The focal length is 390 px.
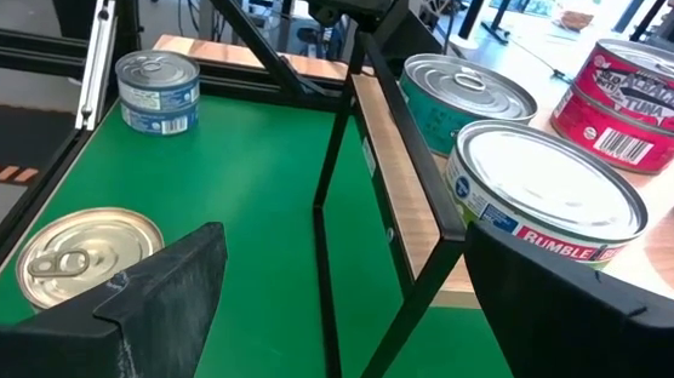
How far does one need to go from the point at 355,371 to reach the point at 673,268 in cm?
19.4

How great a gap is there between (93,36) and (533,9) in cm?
441.4

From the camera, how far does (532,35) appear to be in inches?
147.15

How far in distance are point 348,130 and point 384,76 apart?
0.299 meters

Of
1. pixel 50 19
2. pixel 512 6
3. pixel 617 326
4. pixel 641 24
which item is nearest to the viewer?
pixel 617 326

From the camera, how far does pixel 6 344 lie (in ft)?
0.123

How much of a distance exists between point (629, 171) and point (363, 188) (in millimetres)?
237

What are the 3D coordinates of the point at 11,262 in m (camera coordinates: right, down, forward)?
(-0.242, 0.055, 0.280)

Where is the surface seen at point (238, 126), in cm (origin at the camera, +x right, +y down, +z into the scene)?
(-12.2, -7.7, 48.0)

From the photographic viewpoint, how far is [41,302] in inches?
8.68

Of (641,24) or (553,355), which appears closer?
(553,355)

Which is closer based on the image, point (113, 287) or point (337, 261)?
point (113, 287)

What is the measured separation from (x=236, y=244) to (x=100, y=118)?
0.768 feet

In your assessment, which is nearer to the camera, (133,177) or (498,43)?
(133,177)

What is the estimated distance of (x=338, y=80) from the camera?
0.592 metres

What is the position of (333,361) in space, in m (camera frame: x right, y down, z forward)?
(-0.003, 0.121, 0.282)

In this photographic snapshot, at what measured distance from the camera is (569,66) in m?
3.388

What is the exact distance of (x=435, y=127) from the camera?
23.7 cm

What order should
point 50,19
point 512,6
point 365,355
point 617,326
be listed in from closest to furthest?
point 617,326
point 365,355
point 50,19
point 512,6

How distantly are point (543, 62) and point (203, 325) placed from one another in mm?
4005

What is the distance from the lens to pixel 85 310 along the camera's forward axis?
59 millimetres

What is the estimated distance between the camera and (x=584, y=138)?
0.281 meters

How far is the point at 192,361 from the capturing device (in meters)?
0.084
